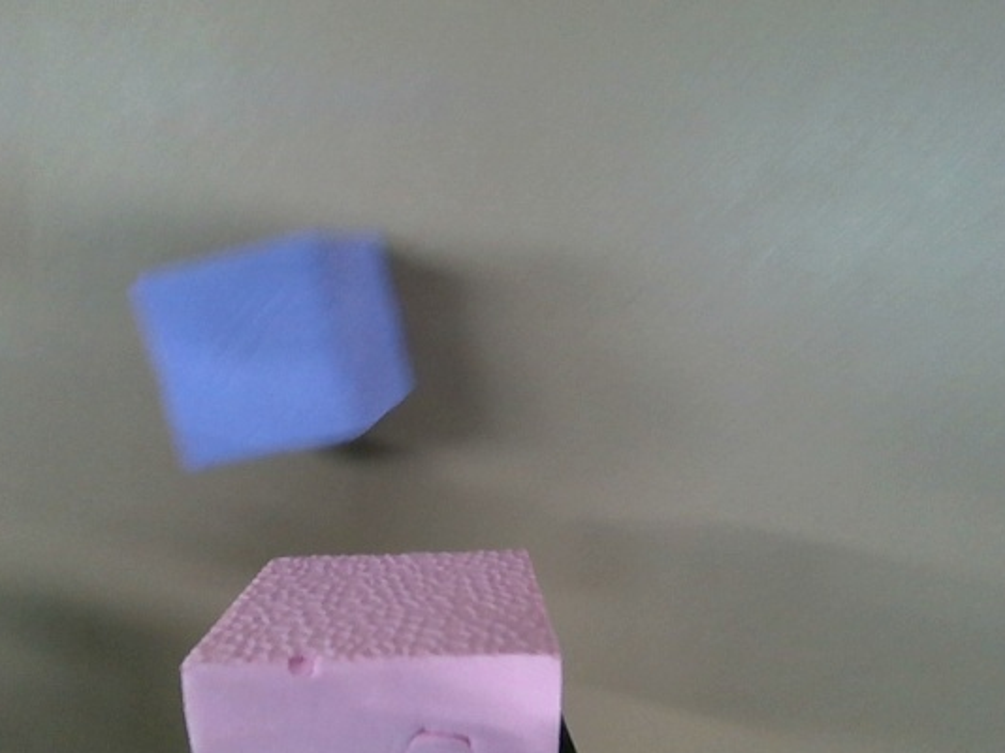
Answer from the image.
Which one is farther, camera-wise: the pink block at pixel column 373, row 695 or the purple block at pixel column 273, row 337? The purple block.
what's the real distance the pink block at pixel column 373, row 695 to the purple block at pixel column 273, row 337 About 10.1 cm.
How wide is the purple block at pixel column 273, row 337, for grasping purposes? About 5.2 cm.
